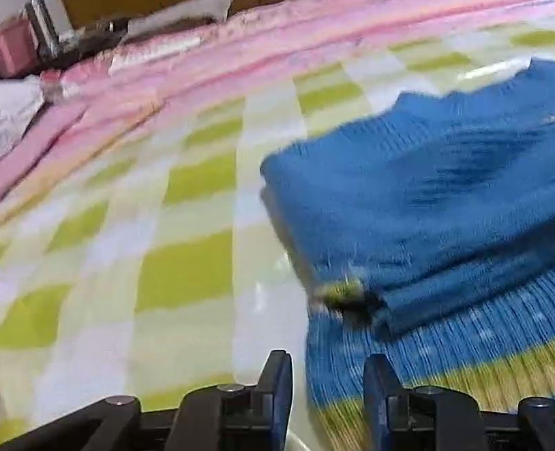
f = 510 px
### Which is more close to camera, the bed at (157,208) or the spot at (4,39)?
the bed at (157,208)

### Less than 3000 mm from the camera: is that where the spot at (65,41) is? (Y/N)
Y

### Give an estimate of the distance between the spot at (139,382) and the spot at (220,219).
125 mm

